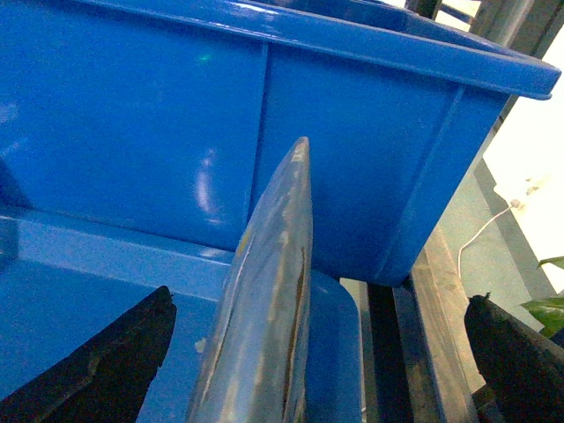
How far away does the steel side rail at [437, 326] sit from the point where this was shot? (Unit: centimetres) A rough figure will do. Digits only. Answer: 24
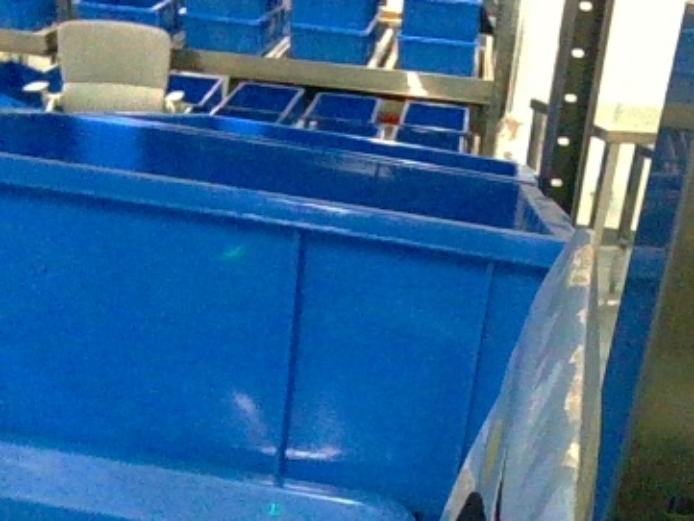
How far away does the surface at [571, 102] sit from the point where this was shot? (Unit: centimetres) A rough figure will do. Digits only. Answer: 83
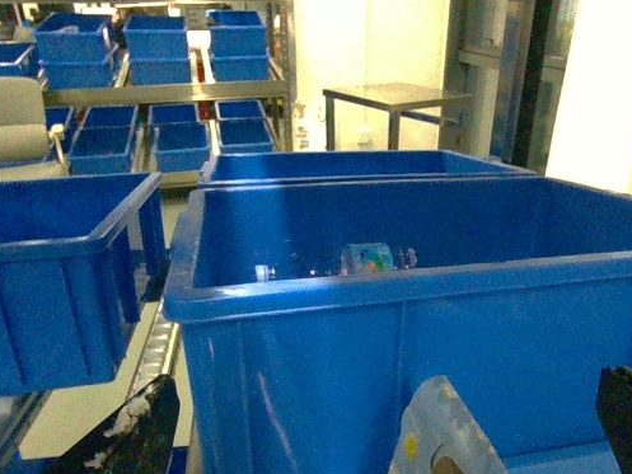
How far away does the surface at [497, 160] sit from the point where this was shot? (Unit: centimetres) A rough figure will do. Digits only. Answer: 86
